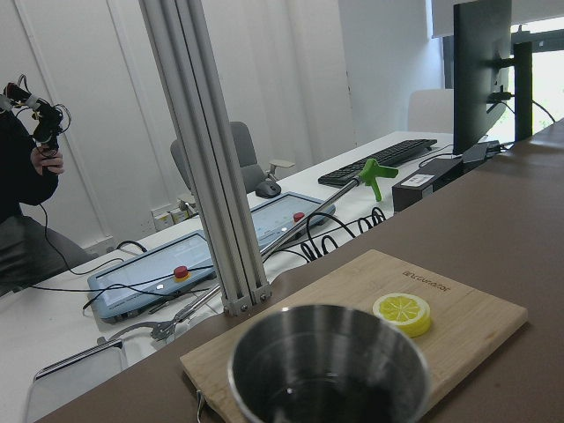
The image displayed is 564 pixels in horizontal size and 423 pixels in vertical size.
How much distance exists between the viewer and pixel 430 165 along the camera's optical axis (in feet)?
3.641

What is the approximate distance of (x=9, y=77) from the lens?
1.970m

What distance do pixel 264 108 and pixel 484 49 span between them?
1.983 m

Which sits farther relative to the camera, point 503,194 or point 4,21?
point 4,21

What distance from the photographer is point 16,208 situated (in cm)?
129.0

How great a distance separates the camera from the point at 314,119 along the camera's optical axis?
2593 mm

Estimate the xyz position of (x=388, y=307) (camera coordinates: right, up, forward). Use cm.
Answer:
(12.2, -10.9, 47.4)

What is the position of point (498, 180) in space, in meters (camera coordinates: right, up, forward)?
(0.439, 0.069, 0.832)

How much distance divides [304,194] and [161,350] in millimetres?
822

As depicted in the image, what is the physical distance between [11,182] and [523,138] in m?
1.427

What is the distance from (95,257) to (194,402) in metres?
0.923

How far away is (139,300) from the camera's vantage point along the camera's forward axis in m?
0.820

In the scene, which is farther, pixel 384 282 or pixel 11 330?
pixel 11 330

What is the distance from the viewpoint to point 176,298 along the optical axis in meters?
0.848

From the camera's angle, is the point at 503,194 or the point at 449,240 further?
the point at 503,194

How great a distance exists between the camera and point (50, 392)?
2.004 ft

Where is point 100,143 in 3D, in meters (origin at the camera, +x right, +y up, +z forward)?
(-1.004, 0.389, 2.255)

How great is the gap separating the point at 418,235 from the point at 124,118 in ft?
6.676

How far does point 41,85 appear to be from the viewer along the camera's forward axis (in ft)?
6.722

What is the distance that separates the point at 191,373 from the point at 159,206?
2167mm

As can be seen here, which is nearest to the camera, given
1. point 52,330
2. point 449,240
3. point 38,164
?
point 449,240

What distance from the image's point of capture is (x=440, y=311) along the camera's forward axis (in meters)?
0.482

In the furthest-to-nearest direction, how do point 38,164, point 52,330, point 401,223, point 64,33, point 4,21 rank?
point 64,33
point 4,21
point 38,164
point 52,330
point 401,223
